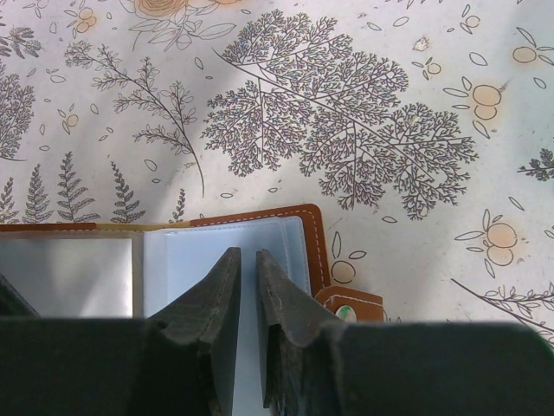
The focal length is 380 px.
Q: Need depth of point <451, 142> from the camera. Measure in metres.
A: 0.161 m
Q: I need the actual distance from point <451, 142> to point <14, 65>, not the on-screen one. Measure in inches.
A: 9.7 in
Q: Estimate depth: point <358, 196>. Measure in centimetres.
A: 16.1 cm
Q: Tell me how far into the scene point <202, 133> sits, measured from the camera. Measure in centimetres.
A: 18.2 cm
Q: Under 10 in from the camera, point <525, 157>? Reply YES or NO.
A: YES
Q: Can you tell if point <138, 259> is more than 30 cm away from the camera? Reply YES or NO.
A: NO
